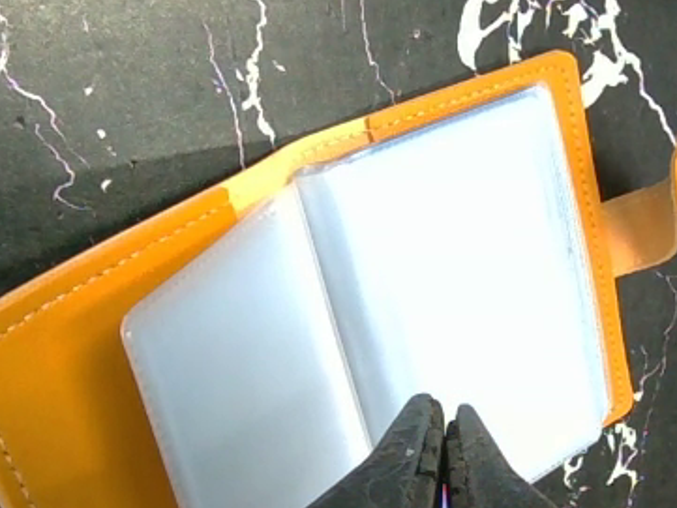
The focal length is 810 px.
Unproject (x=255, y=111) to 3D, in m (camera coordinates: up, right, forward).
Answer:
(0.028, -0.016, 0.169)

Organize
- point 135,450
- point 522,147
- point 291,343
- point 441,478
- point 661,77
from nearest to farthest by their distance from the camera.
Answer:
point 441,478 < point 135,450 < point 291,343 < point 522,147 < point 661,77

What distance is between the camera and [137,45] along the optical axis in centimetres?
15.8

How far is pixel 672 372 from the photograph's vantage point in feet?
0.776

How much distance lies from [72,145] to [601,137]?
12.9 cm

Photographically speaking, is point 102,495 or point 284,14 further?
point 284,14

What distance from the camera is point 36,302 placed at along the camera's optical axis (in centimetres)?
12.7

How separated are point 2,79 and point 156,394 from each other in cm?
6.0

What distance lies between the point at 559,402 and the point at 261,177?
99mm

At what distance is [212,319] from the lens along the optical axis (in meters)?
0.149

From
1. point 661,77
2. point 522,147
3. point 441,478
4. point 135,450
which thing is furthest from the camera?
point 661,77

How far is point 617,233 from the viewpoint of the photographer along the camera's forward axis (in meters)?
0.214

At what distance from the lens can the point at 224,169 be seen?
168 mm

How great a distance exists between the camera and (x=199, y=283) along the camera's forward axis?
0.148 metres

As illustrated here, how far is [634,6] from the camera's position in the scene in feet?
0.682

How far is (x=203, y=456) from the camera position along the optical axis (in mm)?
145

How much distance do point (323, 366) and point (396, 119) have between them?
2.21 inches

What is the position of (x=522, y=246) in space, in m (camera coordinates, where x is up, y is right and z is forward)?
(0.002, 0.045, 0.194)

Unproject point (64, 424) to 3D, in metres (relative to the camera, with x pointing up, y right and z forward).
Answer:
(-0.028, -0.043, 0.135)

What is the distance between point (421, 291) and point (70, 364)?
0.256ft

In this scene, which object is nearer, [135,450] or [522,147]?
[135,450]

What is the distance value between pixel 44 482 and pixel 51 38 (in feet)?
0.249

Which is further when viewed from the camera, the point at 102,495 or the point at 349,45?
the point at 349,45
